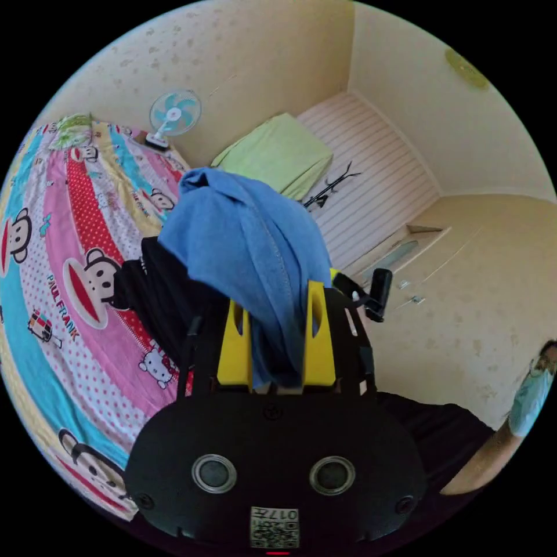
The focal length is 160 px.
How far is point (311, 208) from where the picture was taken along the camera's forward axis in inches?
75.08

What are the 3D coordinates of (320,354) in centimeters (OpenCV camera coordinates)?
(1.8, 3.3, 7.2)

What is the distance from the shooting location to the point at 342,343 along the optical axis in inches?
3.02

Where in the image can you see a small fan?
[170,112]

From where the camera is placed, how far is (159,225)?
45.8 cm

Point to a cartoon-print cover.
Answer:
[63, 250]

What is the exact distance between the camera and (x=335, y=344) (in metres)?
0.076

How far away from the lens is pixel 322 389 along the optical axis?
60 millimetres

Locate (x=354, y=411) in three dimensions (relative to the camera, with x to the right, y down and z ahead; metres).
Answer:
(0.026, 0.044, 0.044)

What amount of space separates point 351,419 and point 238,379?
0.047 m

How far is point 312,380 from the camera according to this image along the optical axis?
0.062 metres

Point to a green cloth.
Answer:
(279, 154)

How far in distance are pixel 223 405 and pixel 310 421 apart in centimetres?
3.0

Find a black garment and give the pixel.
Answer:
(157, 290)

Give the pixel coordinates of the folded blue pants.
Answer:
[243,237]

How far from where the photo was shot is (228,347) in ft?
0.241

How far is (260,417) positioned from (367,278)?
2113 millimetres

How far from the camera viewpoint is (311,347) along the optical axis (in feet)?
0.245
